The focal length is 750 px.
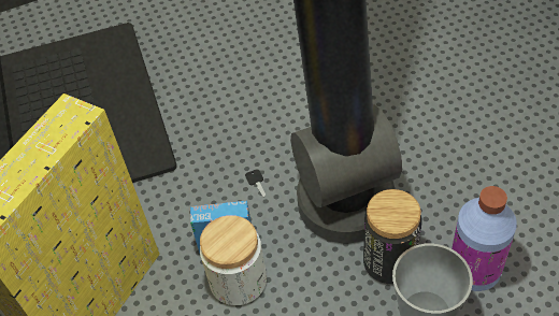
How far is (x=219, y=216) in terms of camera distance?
3.083 feet

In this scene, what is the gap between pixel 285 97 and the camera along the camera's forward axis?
3.835ft

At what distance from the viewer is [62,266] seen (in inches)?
32.10

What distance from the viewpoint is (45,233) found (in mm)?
768

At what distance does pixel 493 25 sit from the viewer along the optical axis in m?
1.236

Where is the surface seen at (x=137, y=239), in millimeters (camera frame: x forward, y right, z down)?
(939, -176, 100)

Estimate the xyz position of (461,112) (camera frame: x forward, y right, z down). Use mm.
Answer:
(1124, 274, -69)

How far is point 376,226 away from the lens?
2.849ft

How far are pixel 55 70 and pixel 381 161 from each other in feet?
1.943

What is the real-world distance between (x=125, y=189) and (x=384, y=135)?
1.028 ft

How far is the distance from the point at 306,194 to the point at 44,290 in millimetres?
363

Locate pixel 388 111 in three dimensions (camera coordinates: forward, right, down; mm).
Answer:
(1136, 165, -71)

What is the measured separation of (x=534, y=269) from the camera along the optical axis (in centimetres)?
95.3

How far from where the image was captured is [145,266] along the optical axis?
3.230 ft

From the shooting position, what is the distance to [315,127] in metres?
0.894
